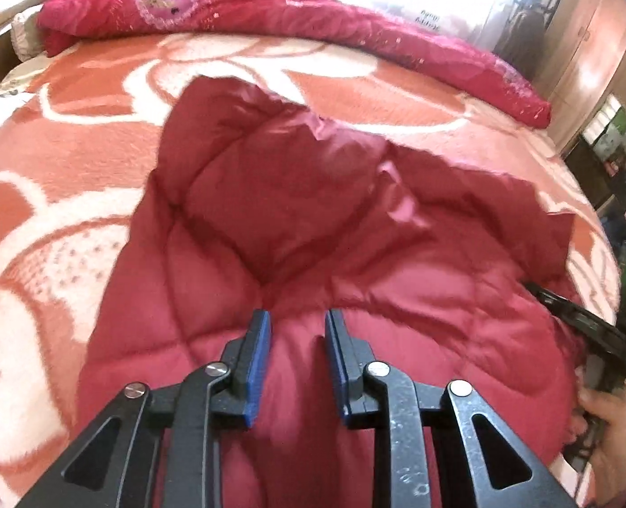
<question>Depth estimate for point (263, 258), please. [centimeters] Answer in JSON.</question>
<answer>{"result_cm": 13.6}</answer>
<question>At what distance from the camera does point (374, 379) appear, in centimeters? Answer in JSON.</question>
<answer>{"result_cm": 7.3}</answer>
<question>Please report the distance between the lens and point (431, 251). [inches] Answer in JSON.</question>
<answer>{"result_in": 5.7}</answer>
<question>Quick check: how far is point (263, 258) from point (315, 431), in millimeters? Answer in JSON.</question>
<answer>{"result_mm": 85}</answer>
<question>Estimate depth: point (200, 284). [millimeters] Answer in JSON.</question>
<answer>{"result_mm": 123}</answer>
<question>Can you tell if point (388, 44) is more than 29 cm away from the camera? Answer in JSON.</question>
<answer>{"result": true}</answer>
